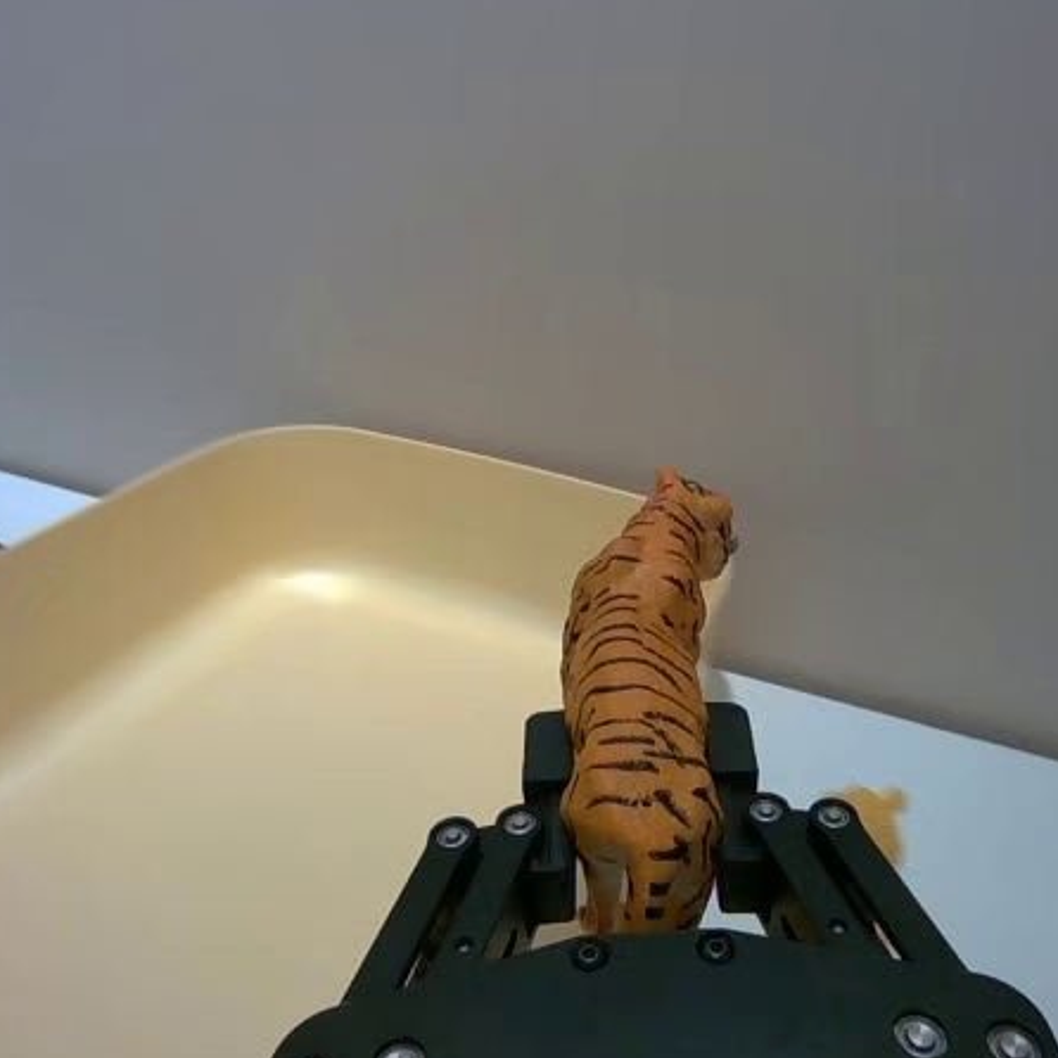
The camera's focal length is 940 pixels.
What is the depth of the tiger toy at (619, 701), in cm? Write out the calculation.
True size ≈ 2.4 cm
Opposite edges: (564, 698), (706, 706)
Apparent size = √((706 - 564)² + (706 - 698)²) = 142 px
Depth = focal length · true size / apparent size = 940 · 2.4 / 142 = 15.9 cm
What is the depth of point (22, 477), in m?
0.564
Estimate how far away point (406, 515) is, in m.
0.430
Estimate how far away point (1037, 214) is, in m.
0.278
